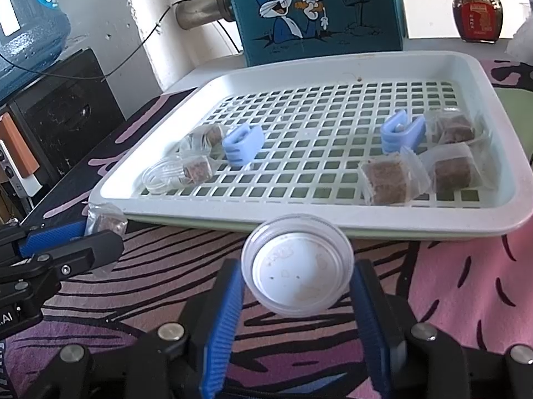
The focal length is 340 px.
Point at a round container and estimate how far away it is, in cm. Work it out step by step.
Location: (296, 261)
Edges: (297, 215), (297, 316)
Apparent span = 316 - 215 = 101 px
Physical span ≈ 3.9 cm
Distance = focal length · physical span / apparent span = 340 · 3.9 / 101 = 13.1 cm
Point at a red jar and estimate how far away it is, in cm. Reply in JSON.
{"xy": [478, 11], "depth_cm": 40.9}
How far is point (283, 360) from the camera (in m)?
0.146
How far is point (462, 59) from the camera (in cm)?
29.7
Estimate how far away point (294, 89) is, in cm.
37.6
